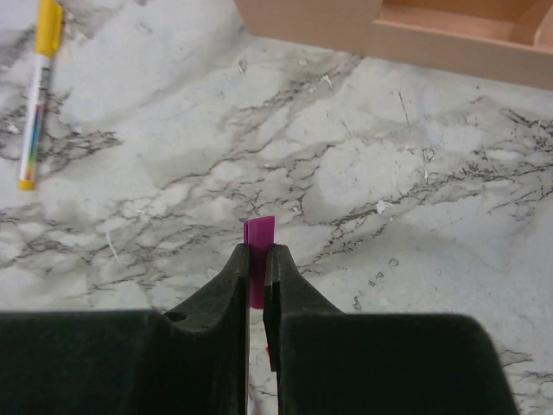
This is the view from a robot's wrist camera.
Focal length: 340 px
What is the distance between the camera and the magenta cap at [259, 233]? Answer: 5.6 in
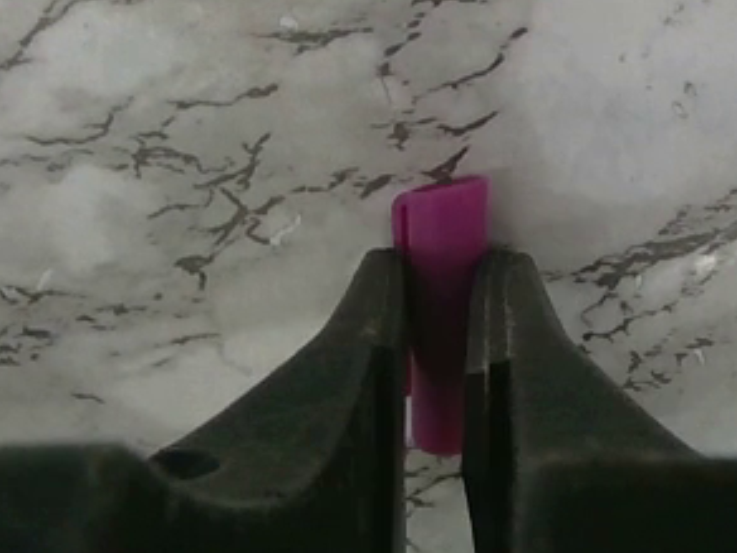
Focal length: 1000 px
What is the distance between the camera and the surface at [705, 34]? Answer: 5.4 in
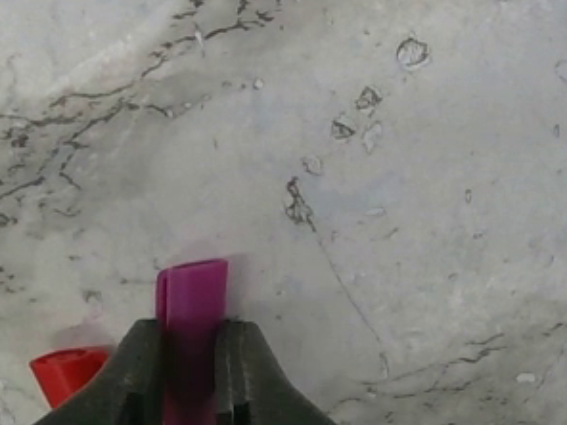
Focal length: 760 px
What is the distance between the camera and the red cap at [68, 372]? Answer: 5.7 in
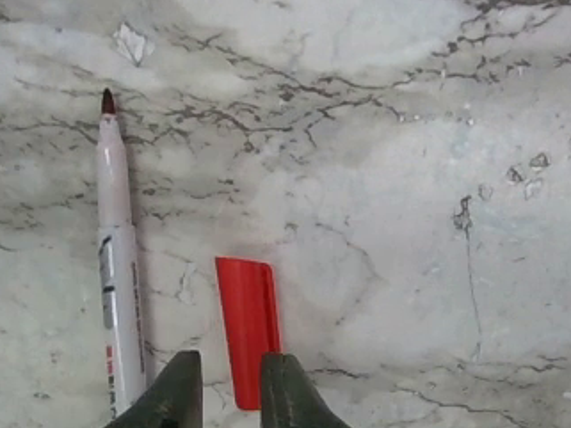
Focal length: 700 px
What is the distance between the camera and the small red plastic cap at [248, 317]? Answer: 7.2 in
